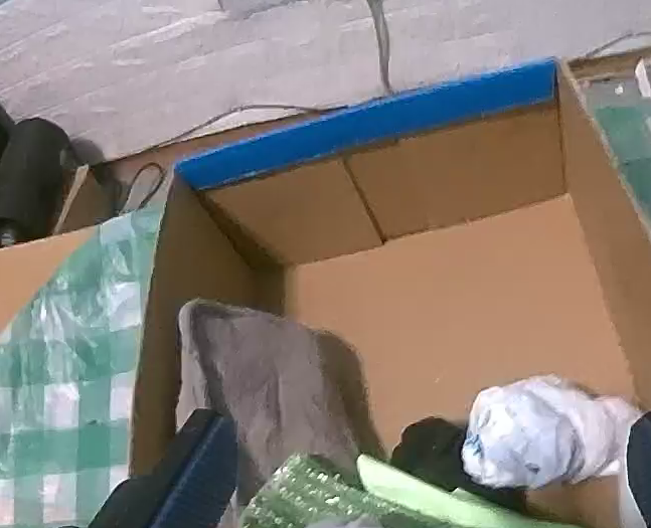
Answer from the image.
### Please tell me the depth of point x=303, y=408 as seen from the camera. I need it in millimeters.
298 mm

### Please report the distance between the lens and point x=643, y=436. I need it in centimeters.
10 cm

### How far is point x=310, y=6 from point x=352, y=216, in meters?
0.60 m

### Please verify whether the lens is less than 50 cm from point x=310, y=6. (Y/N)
N

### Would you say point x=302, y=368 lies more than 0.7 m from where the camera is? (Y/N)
N

